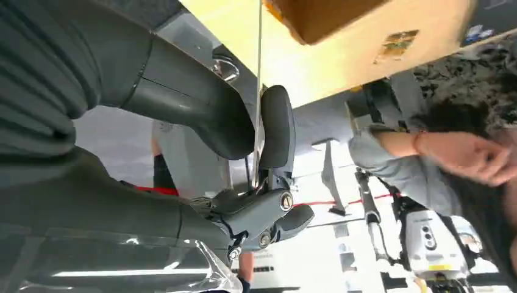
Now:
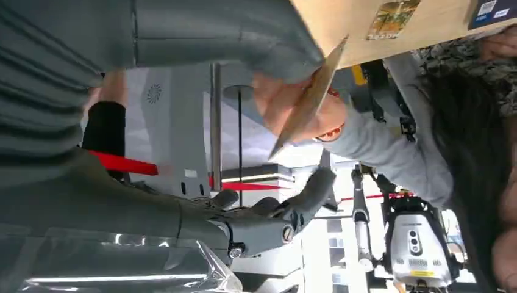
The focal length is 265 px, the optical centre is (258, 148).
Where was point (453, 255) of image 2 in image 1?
[466, 246]
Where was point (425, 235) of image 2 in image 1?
[437, 229]
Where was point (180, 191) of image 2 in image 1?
hidden
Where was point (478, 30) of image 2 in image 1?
[468, 47]
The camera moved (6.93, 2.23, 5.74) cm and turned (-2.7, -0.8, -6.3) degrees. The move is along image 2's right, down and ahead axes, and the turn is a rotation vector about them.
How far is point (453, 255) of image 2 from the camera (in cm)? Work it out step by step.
Same point in image 1: (466, 246)
Lens distortion: small
Without the rotation = (466, 246) rotated by (2.7, 0.8, 6.3) degrees = (457, 255)
Parallax in x = 457 - 453 = 4 px, too small to triangulate
Estimated depth ≈ 150.4 cm
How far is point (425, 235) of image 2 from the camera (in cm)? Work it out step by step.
Same point in image 1: (437, 229)
Lens distortion: small
Without the rotation = (437, 229) rotated by (2.7, 0.8, 6.3) degrees = (430, 235)
Parallax in x = 430 - 425 = 5 px, too small to triangulate
Estimated depth ≈ 149.5 cm
